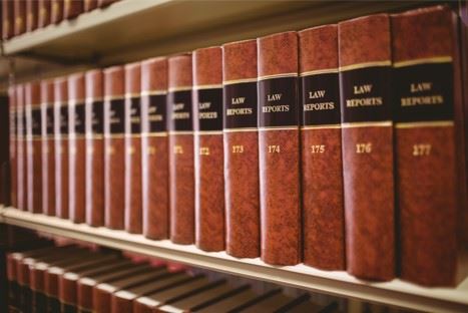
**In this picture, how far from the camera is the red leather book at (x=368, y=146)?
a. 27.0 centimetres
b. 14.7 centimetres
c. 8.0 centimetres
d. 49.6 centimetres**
d

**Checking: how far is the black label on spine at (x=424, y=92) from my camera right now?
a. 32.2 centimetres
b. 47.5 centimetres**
b

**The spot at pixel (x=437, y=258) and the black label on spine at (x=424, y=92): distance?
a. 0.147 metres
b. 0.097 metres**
a

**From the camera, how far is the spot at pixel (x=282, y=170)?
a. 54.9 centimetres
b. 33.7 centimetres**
a

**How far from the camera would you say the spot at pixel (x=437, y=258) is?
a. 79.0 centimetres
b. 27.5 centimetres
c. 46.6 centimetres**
c

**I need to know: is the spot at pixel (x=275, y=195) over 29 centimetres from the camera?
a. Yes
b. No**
a

